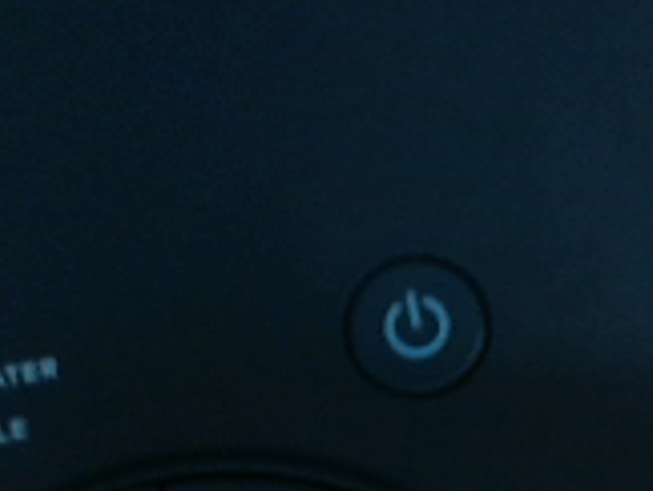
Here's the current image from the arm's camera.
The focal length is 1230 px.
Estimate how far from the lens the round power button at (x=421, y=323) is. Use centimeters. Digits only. 10.5
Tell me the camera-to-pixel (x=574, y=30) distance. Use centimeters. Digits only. 11.2
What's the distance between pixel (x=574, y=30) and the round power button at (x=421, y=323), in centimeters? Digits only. 3.0
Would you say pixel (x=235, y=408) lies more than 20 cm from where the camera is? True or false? False
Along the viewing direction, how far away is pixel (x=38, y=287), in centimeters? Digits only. 11.0
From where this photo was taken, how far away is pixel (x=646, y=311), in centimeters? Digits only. 10.4
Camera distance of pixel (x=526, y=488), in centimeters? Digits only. 10.0
